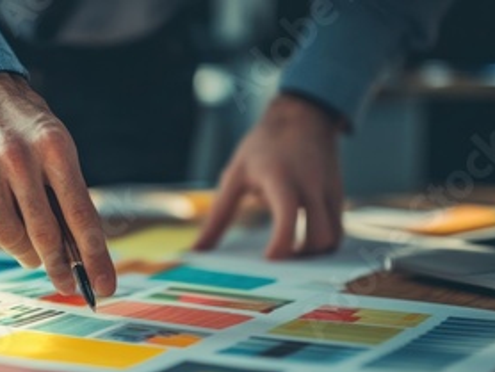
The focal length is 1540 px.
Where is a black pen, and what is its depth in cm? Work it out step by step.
Pixel: (72, 251)
Edges: (47, 186), (95, 312)
Span in the image = √((95 − 47)² + (312 − 186)²) = 135 px
Physical span ≈ 7.5 cm
Depth = focal length × physical span ÷ span in the image = 1540 × 7.5 ÷ 135 = 85.6 cm
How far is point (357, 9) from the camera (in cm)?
119.0
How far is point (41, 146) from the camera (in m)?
0.847
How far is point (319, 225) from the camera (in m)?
1.079
